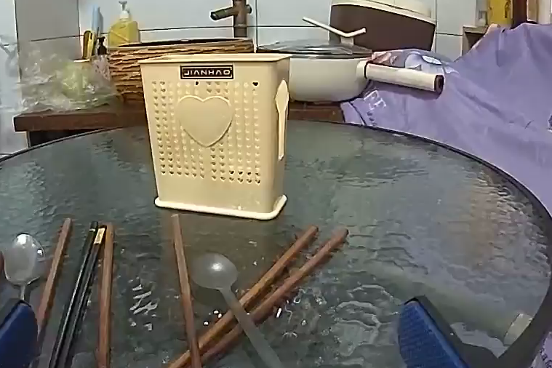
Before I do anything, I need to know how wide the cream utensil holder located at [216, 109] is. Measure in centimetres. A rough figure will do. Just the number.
14
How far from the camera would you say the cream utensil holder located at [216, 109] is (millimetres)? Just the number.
419
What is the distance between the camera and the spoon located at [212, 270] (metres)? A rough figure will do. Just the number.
0.33
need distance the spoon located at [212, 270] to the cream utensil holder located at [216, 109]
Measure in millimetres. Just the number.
160
